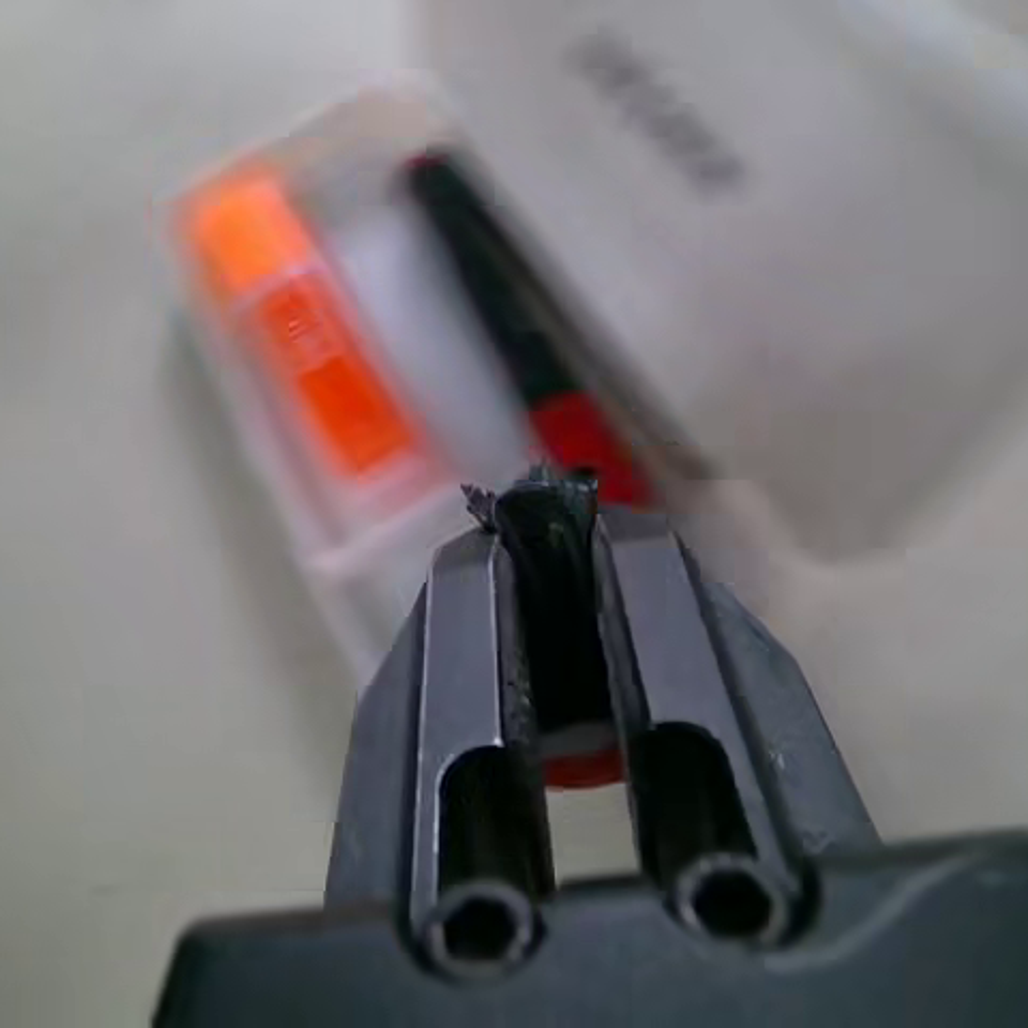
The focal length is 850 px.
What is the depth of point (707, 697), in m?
0.066
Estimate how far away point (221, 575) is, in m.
0.207
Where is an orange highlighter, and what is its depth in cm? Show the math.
Pixel: (277, 298)
Opposite edges: (250, 376), (357, 316)
Size in pixels = √((357 − 250)² + (376 − 316)²) = 123 px
Actual size ≈ 3.3 cm
Distance from the camera = focal length × actual size / size in pixels = 850 × 3.3 / 123 = 22.8 cm
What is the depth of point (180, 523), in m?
0.215
